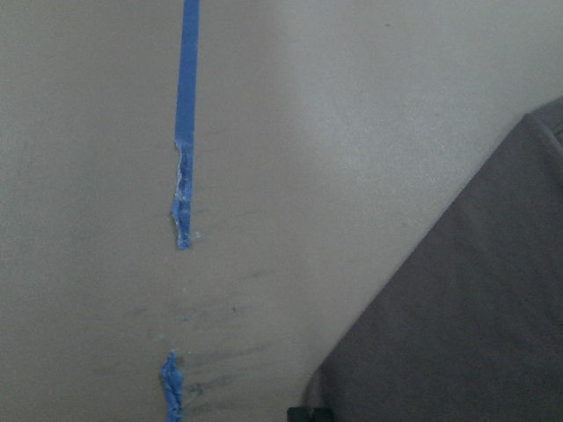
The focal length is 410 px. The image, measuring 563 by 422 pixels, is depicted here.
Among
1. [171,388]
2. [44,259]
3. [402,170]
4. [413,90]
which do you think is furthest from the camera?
[413,90]

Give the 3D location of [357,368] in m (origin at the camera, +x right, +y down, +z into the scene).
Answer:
(0.031, 0.064, 0.167)

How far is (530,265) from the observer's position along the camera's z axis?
0.188 m

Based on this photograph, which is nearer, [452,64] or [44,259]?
[44,259]

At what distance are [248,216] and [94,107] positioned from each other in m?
0.107

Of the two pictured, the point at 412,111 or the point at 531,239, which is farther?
the point at 412,111

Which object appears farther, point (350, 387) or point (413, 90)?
point (413, 90)

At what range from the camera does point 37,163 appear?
0.205 meters

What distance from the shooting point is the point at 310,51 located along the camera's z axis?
24.2 centimetres

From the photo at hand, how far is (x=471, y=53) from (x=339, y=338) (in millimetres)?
189

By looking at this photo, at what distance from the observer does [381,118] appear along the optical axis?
0.730ft

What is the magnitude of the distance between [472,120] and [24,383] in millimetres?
247

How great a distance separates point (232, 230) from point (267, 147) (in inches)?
1.96

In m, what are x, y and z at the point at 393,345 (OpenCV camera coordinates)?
(0.047, 0.055, 0.172)

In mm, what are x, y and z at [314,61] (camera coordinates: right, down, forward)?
(19, -89, 239)

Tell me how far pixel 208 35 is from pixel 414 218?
0.529 ft

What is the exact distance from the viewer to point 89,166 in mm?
205

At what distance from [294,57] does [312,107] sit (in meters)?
0.038

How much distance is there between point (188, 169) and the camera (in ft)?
0.675

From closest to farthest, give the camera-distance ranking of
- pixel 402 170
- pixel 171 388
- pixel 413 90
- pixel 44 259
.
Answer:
pixel 171 388
pixel 44 259
pixel 402 170
pixel 413 90

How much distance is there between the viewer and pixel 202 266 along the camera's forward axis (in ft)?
0.605

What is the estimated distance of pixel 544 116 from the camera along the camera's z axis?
225mm

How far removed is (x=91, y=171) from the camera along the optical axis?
0.204 metres
